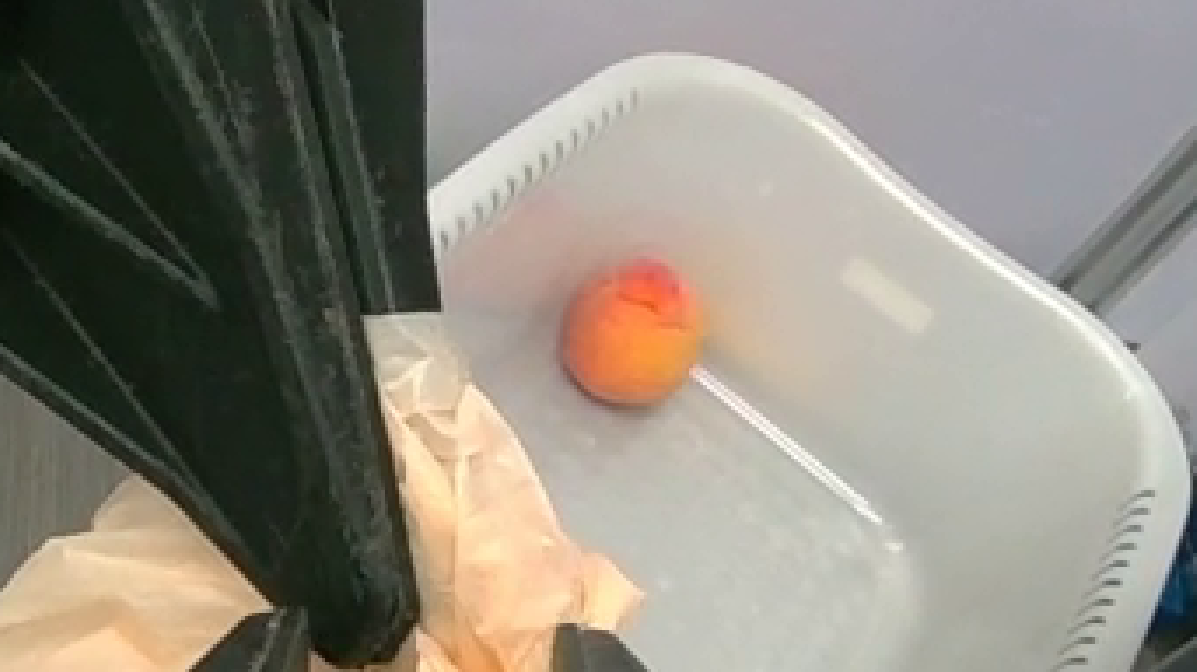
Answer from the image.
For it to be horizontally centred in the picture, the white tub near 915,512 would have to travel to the left.
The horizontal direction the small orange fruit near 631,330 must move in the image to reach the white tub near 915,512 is right.
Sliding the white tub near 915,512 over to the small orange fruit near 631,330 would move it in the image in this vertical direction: up.
